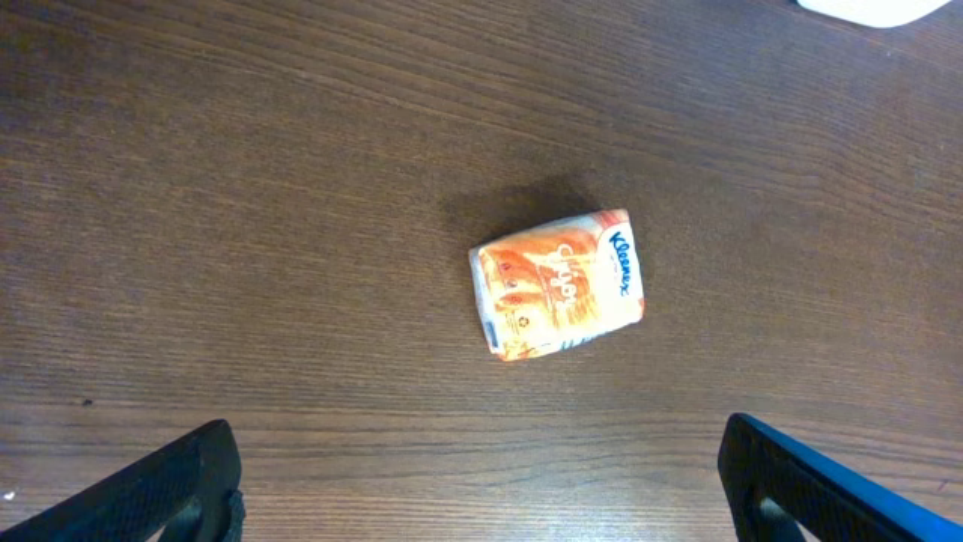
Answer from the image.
What's the approach distance from the fingertips to the orange tissue pack in millimeters?
=> 121 mm.
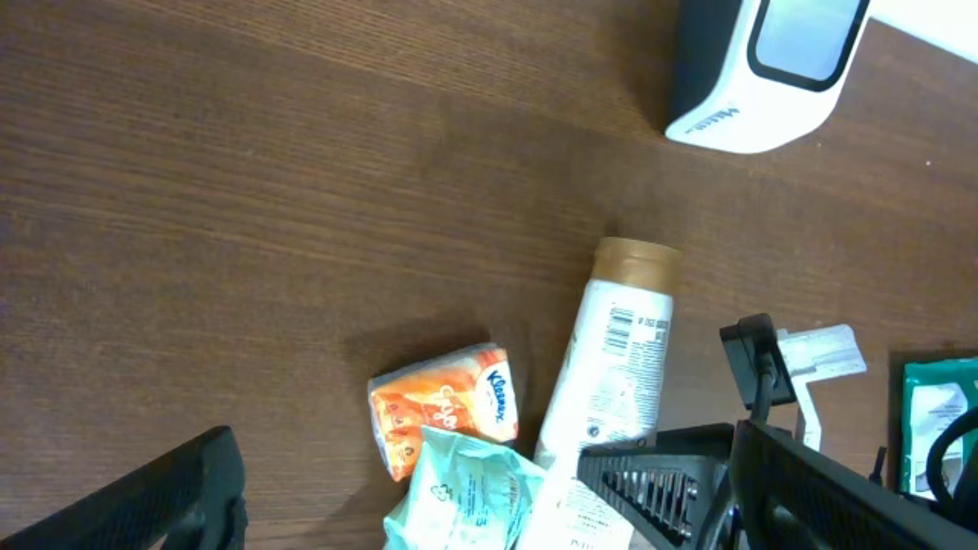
What's the approach distance from the fingertips to the orange pack in millimeters?
=> 135 mm.
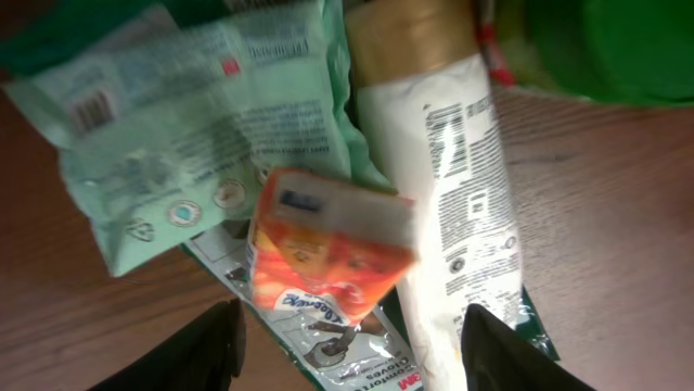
What's the approach distance from the fingertips to the green packet at 171,115 in millimeters?
=> 49 mm.
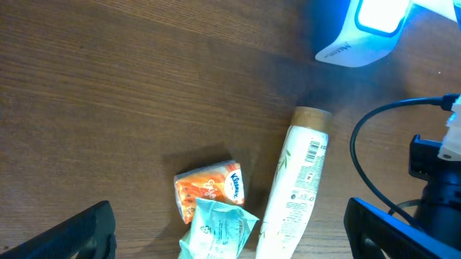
What's the approach distance from the fingertips to the orange packet in millimeters?
=> 134 mm.
